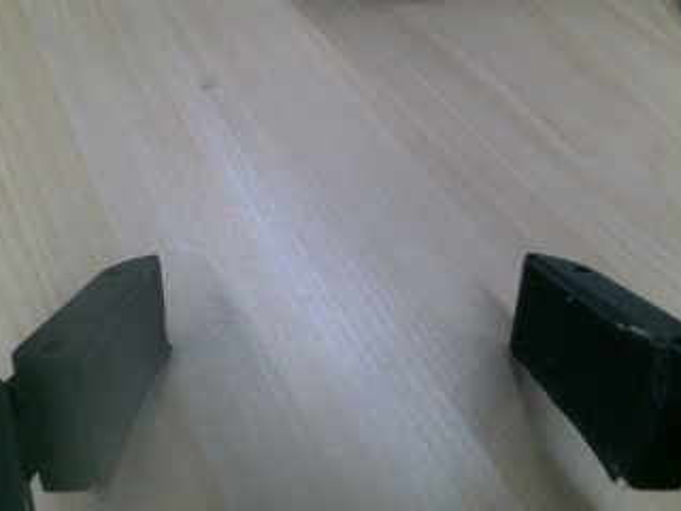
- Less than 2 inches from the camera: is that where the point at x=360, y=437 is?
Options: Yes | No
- No
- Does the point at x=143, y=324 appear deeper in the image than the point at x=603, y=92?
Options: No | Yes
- No
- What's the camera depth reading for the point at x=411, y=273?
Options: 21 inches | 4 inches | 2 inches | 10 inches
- 4 inches
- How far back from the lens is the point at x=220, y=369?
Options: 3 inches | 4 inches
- 4 inches
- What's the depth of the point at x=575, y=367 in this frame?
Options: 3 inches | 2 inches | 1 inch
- 3 inches
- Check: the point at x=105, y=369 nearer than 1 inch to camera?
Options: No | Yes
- No
